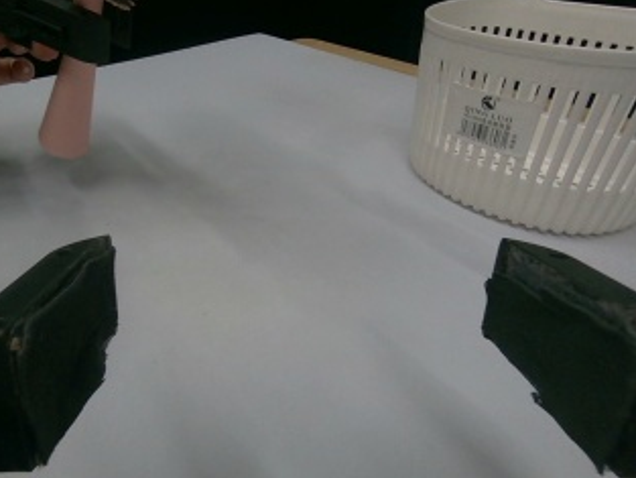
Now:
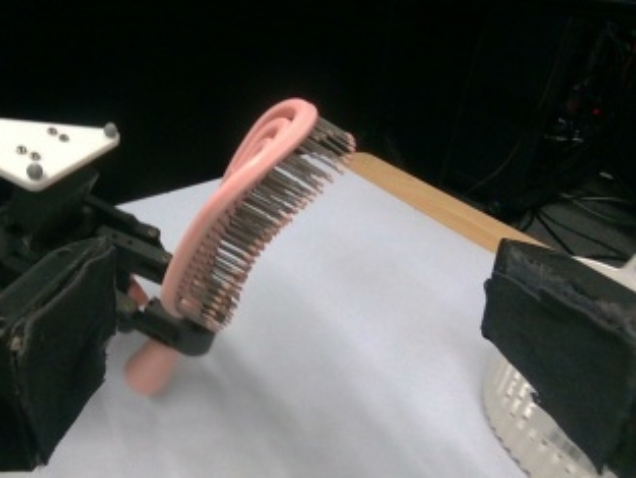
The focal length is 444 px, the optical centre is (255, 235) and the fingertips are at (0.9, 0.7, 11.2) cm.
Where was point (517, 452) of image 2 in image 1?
[445, 185]
